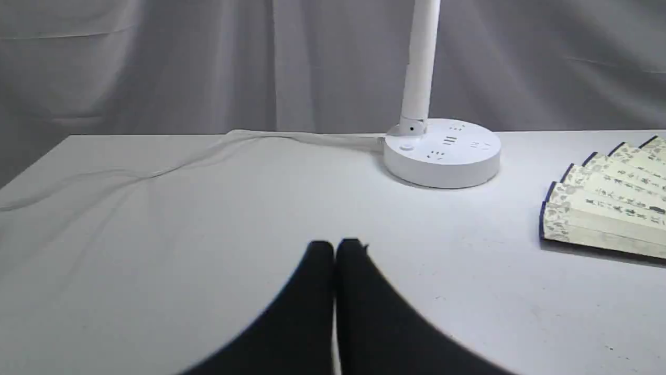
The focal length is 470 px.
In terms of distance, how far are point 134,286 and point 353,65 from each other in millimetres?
1087

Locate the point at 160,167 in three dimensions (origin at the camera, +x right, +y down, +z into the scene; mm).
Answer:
(-231, -27, 628)

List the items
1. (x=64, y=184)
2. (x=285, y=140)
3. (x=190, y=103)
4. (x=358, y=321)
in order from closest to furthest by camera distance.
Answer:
1. (x=358, y=321)
2. (x=64, y=184)
3. (x=285, y=140)
4. (x=190, y=103)

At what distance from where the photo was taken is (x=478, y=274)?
430 millimetres

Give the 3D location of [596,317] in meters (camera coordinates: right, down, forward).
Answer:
(0.207, 0.102, 0.383)

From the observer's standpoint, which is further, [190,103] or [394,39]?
[190,103]

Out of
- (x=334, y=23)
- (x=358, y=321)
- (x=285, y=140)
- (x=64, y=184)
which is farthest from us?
(x=334, y=23)

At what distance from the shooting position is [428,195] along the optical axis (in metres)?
0.550

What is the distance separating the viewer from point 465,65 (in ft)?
4.697

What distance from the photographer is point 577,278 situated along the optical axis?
423 millimetres

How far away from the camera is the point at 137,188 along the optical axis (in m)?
0.580

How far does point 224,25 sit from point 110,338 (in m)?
1.187

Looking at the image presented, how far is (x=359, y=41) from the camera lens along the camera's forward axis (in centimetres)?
135.7

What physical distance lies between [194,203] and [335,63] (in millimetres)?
941

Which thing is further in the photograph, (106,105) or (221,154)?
(106,105)

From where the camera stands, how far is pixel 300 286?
0.301 ft

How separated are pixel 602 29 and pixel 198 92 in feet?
4.006

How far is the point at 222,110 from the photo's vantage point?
150.3cm

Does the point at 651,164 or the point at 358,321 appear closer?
the point at 358,321

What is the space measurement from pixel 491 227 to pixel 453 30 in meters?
1.049

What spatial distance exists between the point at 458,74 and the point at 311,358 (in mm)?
1477

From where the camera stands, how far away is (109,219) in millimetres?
520

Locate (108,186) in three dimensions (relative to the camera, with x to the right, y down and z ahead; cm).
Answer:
(-27.8, -0.1, 58.5)
